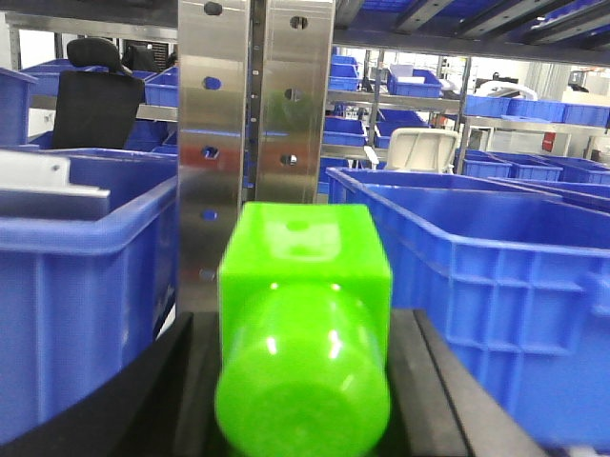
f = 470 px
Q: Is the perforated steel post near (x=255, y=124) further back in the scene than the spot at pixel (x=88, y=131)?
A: No
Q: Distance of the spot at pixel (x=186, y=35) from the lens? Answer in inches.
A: Its depth is about 11.7in.
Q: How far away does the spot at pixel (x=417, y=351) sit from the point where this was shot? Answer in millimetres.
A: Approximately 91mm.
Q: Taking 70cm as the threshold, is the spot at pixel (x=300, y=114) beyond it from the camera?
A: No
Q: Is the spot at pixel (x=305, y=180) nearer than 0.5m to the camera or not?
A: Yes
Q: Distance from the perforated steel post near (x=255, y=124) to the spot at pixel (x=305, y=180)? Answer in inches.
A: About 2.1in apart.
